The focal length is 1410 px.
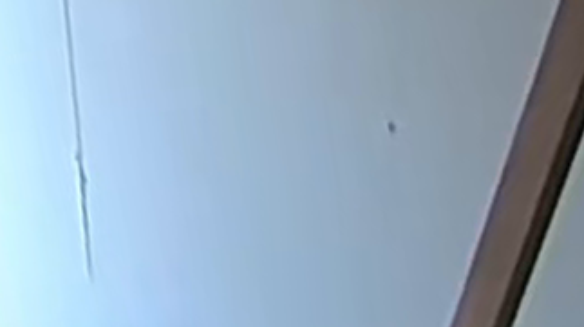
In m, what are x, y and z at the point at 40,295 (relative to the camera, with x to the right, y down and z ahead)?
(-0.446, 0.234, 2.526)

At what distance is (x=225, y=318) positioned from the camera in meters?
1.878

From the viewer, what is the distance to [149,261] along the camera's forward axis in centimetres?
201.6

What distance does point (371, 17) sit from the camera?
128.0 centimetres

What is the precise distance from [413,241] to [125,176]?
69.8 cm

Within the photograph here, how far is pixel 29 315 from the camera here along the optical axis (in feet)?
8.591

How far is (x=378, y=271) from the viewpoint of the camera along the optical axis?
1440 mm

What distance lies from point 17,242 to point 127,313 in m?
0.461

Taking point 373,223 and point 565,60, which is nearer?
point 565,60

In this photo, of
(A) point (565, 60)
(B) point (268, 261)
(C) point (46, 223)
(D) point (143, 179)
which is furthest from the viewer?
(C) point (46, 223)

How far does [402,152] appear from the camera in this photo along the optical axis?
1.300m

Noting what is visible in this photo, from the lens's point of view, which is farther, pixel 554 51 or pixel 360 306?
pixel 360 306

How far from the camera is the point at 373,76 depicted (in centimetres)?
130.3

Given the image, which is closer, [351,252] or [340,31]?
[340,31]

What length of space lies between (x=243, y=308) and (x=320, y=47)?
0.551 m

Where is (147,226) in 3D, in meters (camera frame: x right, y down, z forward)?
(-0.201, 0.088, 1.970)

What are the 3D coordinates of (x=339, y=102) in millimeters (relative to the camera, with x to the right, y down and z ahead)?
(46, -60, 1373)

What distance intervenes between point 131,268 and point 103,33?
1.416ft

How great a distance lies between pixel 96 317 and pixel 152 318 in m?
0.174

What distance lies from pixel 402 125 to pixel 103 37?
2.028 feet

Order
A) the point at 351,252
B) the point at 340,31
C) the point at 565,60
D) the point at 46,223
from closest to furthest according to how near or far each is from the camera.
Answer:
the point at 565,60 → the point at 340,31 → the point at 351,252 → the point at 46,223

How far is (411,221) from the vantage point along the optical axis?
1337mm

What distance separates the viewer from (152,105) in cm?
178.6
